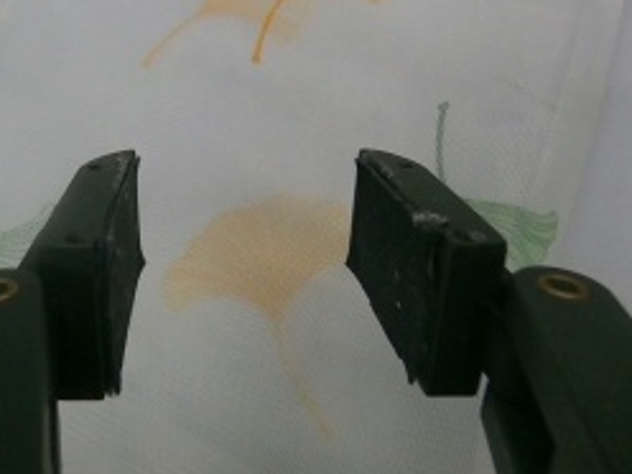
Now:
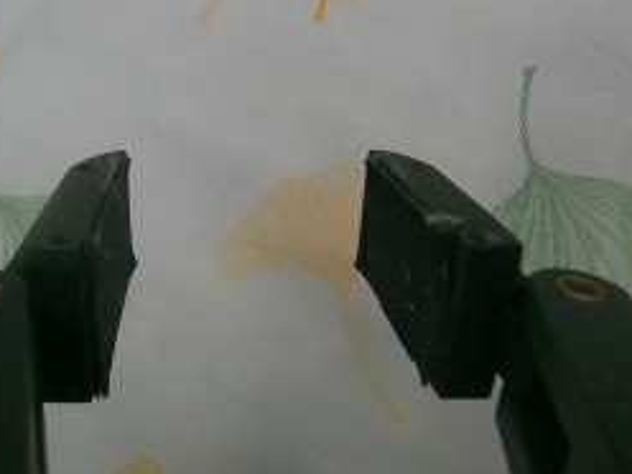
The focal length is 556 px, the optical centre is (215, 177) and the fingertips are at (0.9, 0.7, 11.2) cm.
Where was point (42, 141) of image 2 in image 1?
out of view
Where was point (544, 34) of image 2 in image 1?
[456, 72]
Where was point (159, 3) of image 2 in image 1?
[108, 48]
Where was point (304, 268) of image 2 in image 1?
[241, 295]
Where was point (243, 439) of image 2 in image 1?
[182, 457]
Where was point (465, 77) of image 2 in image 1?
[387, 113]
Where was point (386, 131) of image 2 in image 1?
[317, 163]
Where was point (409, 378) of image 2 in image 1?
[337, 397]
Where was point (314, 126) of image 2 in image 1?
[251, 161]
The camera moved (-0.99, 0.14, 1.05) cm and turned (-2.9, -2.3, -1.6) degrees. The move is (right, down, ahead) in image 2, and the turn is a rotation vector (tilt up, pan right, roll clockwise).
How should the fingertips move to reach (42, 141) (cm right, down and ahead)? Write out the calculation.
Same point in image 1: out of view, so can't triangulate
Depth by eye ≈ 15.9 cm
Right of the camera = (x - centre x) * depth / focal length = (42 - 215) * 15.9 / 556 = -4.9 cm
Down from the camera = (y - centre y) * depth / focal length = (141 - 177) * 15.9 / 556 = -1.0 cm
Offset = (right, down, depth) - fingertips = (-4.9, -1.0, 15.9) - (0.9, 0.7, 11.2) = (-5.8, -1.7, 4.7) cm
If I closed now, would that point be between the fingertips? no
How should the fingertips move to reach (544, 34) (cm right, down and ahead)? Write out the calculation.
Same point in image 1: (456, 72)
Lens distortion: small
Without the rotation = (456, 72) rotated by (2.9, 2.3, 1.6) degrees = (489, 48)
Parallax in x = 489 - 544 = -55 px
Pixels from centre = 489 - 215 = 274 px
Depth = (focal length * move right - pixels from centre * move ahead) / parallax = (556 * (-0.99) - 274 * 1.05) / (-55) = (-550.44 - 287.7) / (-55) = -838.14 / (-55) = 15.2 cm
Right of the camera = (x - centre x) * depth / focal length = (544 - 215) * 15.2 / 556 = 9.0 cm
Down from the camera = (y - centre y) * depth / focal length = (34 - 177) * 15.2 / 556 = -3.9 cm
Offset = (right, down, depth) - fingertips = (9.0, -3.9, 15.2) - (0.9, 0.7, 11.2) = (8.1, -4.6, 4.0) cm
If I closed now, would that point be between the fingertips? no
